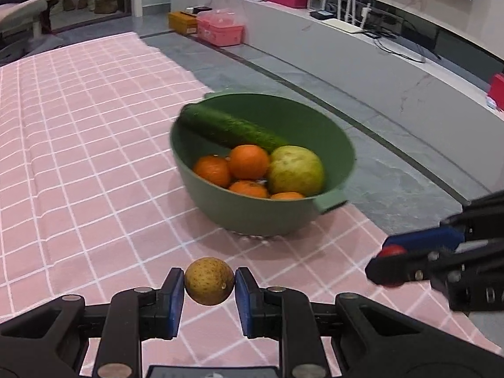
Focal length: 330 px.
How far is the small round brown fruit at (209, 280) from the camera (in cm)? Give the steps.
Actual size ≈ 2.1 cm
Edge pixels: (209, 257), (209, 305)
Apparent size = 305 − 257 = 48 px
Distance from the camera = focal length × actual size ÷ apparent size = 330 × 2.1 ÷ 48 = 14.4 cm
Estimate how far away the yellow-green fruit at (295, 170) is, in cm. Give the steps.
Actual size ≈ 6.3 cm
Edge pixels: (268, 169), (324, 173)
Apparent size = √((324 − 268)² + (173 − 169)²) = 56 px
Distance from the camera = focal length × actual size ÷ apparent size = 330 × 6.3 ÷ 56 = 37.1 cm
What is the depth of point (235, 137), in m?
0.366
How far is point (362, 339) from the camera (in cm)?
6.9
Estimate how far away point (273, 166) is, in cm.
35.5
